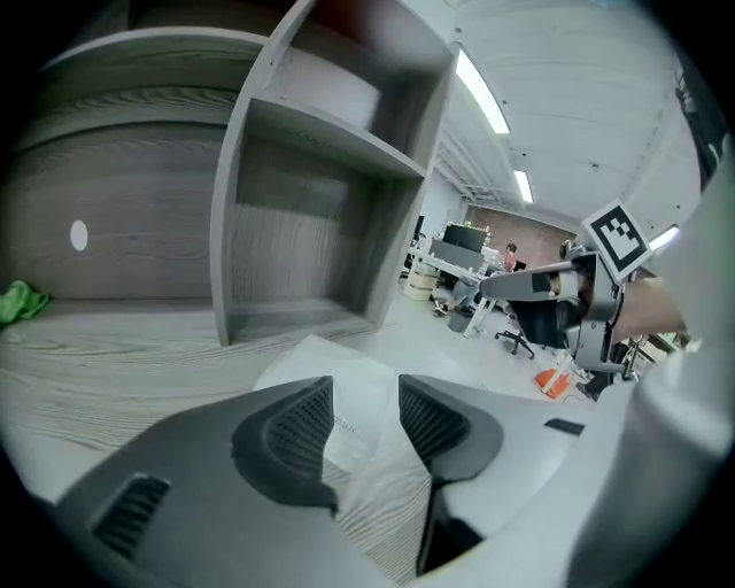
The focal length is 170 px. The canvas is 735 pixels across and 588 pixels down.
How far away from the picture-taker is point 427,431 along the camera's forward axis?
0.064 m

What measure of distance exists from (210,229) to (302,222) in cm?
18.0

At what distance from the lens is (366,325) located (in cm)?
31.8

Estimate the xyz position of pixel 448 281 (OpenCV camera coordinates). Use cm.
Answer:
(191.7, -32.4, 388.5)

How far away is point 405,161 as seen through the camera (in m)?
0.199

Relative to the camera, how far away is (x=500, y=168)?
7.575ft

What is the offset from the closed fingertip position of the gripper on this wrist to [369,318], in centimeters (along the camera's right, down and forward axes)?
(-0.5, -0.8, 22.9)

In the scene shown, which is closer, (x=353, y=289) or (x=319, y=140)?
(x=319, y=140)

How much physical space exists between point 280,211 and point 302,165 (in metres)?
0.085

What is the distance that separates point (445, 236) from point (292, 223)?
2.419 metres

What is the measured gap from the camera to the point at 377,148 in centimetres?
17.5

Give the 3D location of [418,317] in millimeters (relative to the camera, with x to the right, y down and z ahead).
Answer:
(661, 286, 2185)

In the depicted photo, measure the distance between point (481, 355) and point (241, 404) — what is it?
7.333 feet

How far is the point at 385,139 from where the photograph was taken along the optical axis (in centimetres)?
28.0

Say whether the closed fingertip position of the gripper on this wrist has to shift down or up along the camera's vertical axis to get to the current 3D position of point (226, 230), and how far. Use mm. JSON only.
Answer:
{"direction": "up", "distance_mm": 134}

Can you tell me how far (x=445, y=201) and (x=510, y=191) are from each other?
154.0 cm

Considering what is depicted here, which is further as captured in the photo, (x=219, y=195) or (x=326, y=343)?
(x=326, y=343)

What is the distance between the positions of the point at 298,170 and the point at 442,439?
1.155 ft

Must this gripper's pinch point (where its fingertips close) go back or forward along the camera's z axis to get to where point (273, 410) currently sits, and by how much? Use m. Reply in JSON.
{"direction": "back", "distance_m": 0.049}

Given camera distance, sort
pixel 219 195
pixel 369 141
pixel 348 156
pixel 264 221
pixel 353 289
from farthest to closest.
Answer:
pixel 353 289, pixel 264 221, pixel 348 156, pixel 369 141, pixel 219 195

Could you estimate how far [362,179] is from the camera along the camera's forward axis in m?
0.303

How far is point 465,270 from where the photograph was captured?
6.455 feet

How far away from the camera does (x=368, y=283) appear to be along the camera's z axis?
0.348 m

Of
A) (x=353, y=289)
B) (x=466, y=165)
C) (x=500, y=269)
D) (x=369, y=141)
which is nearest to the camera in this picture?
(x=369, y=141)

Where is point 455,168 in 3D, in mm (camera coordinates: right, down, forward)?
(1871, -2723, 2979)

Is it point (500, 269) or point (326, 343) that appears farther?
point (500, 269)

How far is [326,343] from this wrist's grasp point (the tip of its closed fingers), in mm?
138
